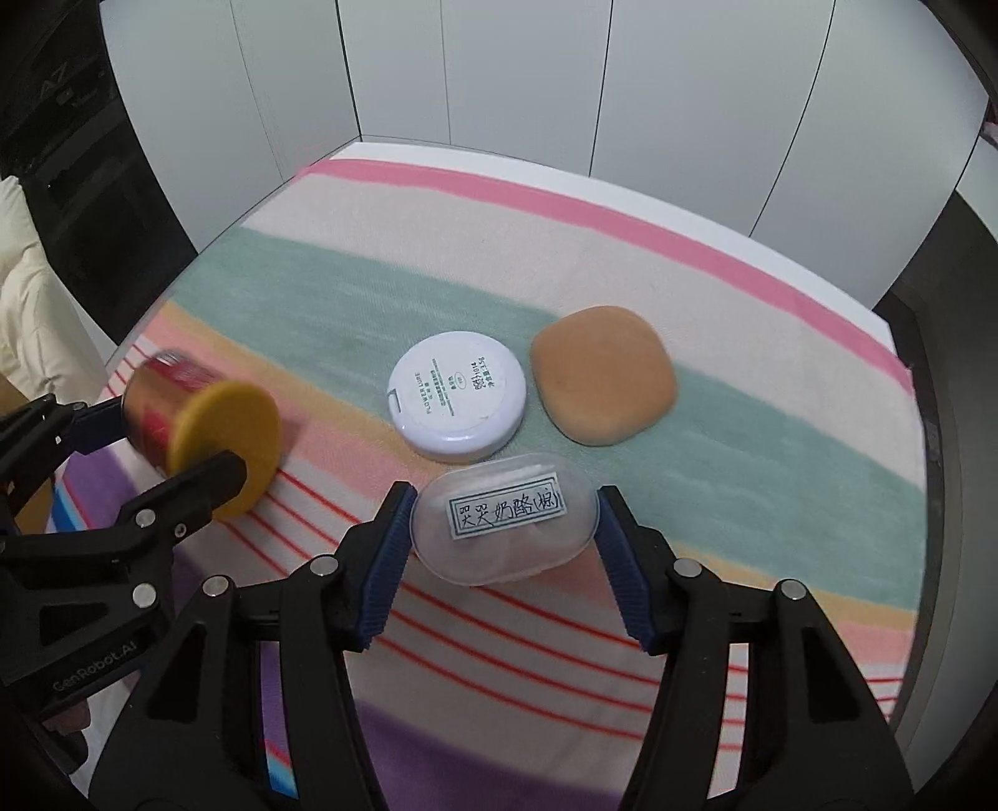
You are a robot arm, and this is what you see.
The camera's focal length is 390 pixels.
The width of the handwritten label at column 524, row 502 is 1.2 cm.
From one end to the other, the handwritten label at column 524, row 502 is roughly 3.4 cm.
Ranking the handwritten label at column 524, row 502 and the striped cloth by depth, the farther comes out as the striped cloth.
